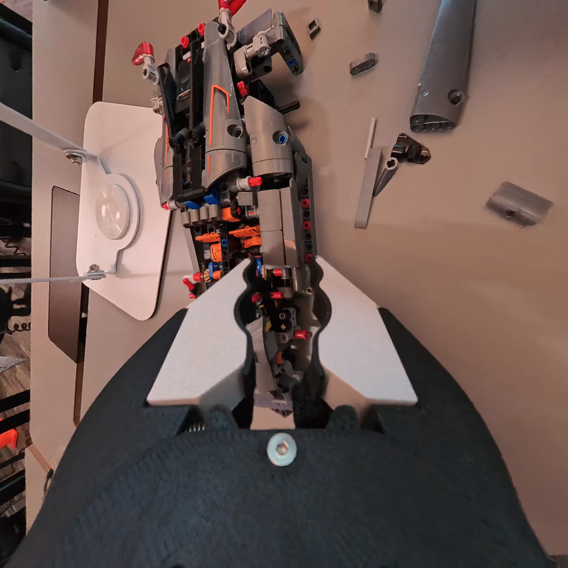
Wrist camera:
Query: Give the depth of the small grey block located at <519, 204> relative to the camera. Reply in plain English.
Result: I'd say 125 mm.
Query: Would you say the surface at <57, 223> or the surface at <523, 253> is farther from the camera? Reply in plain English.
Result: The surface at <57, 223>, it's more distant.
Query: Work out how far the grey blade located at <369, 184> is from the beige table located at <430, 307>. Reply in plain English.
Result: About 89 mm.
